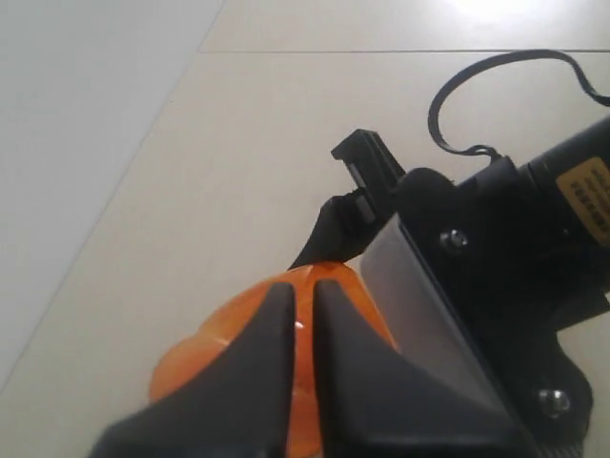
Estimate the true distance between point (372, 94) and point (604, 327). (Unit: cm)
I get 34.0 cm.
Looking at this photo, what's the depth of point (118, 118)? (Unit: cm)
Roughly 56.5 cm from the viewpoint.
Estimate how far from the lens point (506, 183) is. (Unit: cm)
Somewhere near 15.5 cm.
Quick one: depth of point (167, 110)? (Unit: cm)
It's about 62.1 cm away.
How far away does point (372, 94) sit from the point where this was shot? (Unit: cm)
Around 57.0 cm.
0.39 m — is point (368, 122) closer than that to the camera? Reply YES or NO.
NO
